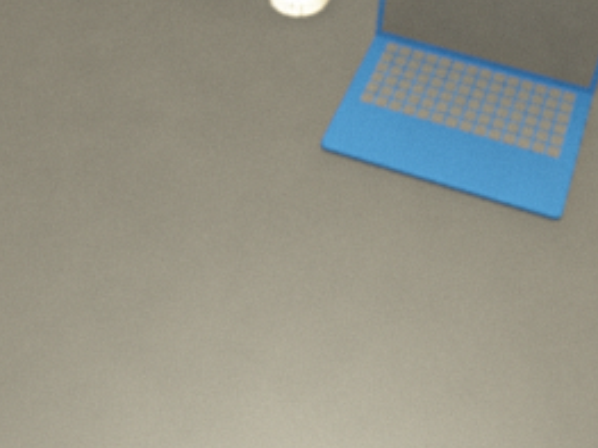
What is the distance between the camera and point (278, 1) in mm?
1088

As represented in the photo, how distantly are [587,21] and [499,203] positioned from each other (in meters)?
0.255

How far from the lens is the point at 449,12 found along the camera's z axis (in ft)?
3.240

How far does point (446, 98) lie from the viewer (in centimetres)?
98.9

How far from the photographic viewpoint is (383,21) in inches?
40.89

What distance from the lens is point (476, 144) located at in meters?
0.950

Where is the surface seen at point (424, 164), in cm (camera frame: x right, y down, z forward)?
(15.2, -7.2, 94.0)

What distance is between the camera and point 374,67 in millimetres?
1027

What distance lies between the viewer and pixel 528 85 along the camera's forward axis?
3.256ft

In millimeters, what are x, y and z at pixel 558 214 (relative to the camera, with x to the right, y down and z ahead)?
(304, -9, 889)

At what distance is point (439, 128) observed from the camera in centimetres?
96.7

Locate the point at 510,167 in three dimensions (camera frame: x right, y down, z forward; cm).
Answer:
(25.8, -6.9, 92.9)

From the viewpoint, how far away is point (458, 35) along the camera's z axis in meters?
1.004
